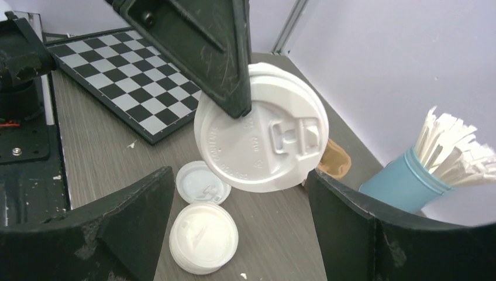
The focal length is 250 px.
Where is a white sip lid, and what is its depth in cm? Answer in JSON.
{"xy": [262, 148], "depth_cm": 16.3}
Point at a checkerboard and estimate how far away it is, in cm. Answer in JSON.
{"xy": [112, 61], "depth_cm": 52.9}
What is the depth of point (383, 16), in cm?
66.9
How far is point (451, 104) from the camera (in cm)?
57.3
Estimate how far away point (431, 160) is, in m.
0.434
